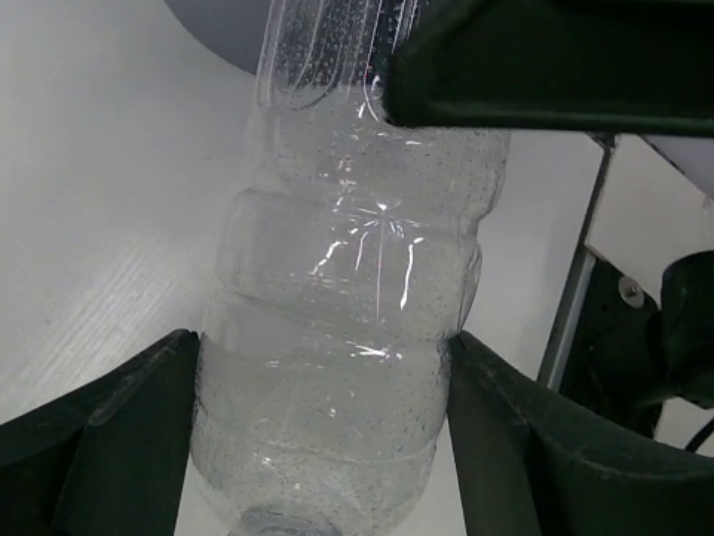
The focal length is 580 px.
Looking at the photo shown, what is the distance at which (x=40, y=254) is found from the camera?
0.30 metres

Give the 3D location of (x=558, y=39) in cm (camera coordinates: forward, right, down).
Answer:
(10.4, 3.6, -4.1)

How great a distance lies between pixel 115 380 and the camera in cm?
10.4

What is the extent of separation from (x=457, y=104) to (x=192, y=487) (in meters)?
0.25

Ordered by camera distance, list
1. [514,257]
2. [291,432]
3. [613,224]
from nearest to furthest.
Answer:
[291,432] → [514,257] → [613,224]

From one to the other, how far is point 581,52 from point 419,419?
3.41 inches

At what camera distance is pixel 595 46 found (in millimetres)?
105

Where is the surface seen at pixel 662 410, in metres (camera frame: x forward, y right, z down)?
(0.481, 0.253, 0.118)

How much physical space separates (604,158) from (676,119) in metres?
0.52

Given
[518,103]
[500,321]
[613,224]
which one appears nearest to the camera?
[518,103]

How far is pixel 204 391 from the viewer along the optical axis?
14.4 cm

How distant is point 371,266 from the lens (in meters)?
0.14

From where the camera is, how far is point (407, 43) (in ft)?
0.33

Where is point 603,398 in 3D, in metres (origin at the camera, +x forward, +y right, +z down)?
(0.436, 0.185, 0.098)

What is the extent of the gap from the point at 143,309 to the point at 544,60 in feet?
0.87

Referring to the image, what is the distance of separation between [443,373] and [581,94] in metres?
0.07

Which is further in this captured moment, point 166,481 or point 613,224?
point 613,224

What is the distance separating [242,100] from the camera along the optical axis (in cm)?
40.4

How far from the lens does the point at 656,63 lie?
0.356ft

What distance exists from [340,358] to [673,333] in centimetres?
30.4

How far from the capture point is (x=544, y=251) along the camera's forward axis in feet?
1.60

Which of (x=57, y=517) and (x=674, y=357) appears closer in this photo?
(x=57, y=517)
